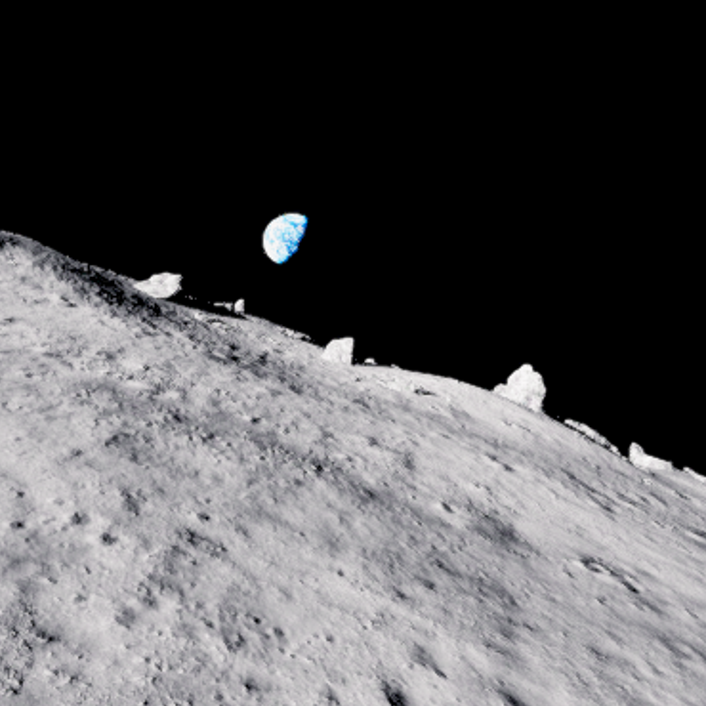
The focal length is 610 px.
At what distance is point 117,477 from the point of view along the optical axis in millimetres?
14749

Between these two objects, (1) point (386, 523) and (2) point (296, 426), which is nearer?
(1) point (386, 523)

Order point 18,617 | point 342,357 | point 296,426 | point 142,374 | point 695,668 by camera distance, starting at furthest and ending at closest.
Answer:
1. point 342,357
2. point 142,374
3. point 296,426
4. point 695,668
5. point 18,617

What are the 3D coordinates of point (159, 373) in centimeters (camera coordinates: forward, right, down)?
(2722, -774, 108)

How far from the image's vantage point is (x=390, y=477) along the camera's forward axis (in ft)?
65.5

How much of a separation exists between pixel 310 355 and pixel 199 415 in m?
29.4

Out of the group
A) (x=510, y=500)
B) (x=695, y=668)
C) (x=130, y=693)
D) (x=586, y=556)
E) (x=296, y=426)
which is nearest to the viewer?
(x=130, y=693)

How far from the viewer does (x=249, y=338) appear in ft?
165

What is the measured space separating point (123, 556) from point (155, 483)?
3903mm

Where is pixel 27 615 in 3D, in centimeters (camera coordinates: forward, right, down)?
(883, -432, 364)

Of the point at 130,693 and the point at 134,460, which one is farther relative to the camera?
the point at 134,460

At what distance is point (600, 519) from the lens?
21.1m

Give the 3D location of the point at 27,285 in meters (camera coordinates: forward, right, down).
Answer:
(38.80, -17.80, -3.40)

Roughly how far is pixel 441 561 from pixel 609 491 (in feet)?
57.5

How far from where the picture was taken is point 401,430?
28.7 meters

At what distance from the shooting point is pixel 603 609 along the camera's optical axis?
12.8 meters

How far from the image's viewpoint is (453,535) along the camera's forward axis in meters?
15.7

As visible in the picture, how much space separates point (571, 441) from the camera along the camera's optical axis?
118ft

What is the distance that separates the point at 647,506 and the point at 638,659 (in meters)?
18.1

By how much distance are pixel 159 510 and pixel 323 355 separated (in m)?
38.3

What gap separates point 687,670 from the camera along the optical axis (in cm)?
1060

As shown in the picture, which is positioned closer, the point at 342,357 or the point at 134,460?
the point at 134,460

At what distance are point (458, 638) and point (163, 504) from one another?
23.1 ft
